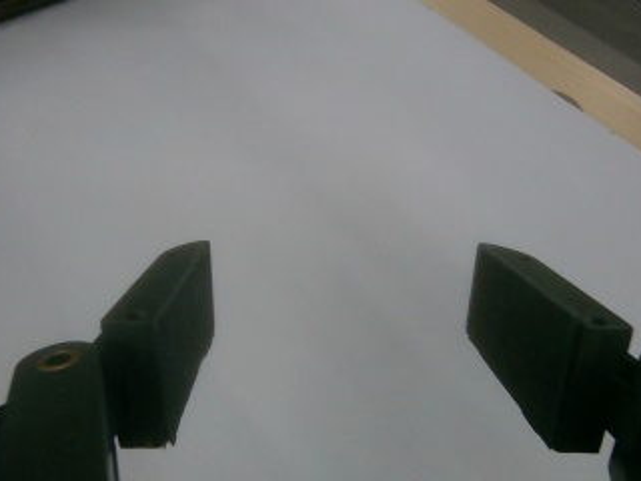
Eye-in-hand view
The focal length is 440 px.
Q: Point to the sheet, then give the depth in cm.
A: x=309, y=151, 32 centimetres
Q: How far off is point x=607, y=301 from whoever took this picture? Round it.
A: 29 centimetres
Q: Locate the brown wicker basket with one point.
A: I can't spot any brown wicker basket.
